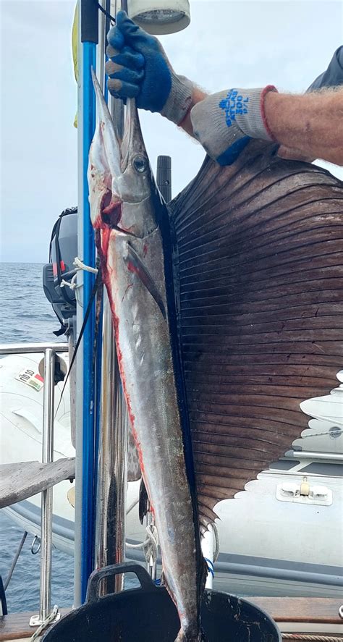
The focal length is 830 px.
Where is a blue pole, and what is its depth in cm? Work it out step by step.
Location: (90, 328)
Opposite edges: (81, 598), (90, 42)
Span in the image = √((90 - 81)² + (598 - 42)²) = 556 px
Real span ≈ 119.0 cm
Distance from the camera = focal length · real span / span in the image = 830 · 119.0 / 556 = 177.6 cm
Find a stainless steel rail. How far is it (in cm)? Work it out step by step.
Location: (48, 491)
Opposite edges: (43, 619), (50, 348)
Span in the image = √((50 - 43)² + (619 - 348)²) = 271 px
Real span ≈ 67.3 cm
Distance from the camera = focal length · real span / span in the image = 830 · 67.3 / 271 = 206.1 cm
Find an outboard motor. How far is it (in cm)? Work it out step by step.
Location: (61, 268)
Opposite edges: (58, 334), (64, 210)
Span in the image = √((64 - 58)² + (334 - 210)²) = 124 px
Real span ≈ 37.4 cm
Distance from the camera = focal length · real span / span in the image = 830 · 37.4 / 124 = 250.3 cm
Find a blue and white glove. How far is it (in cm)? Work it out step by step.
Location: (144, 72)
Opposite edges: (111, 30), (181, 121)
Span in the image = √((181 - 111)² + (121 - 30)²) = 115 px
Real span ≈ 21.1 cm
Distance from the camera = focal length · real span / span in the image = 830 · 21.1 / 115 = 152.3 cm
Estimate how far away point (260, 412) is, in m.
1.56
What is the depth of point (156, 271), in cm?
154.0
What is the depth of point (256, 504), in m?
3.34
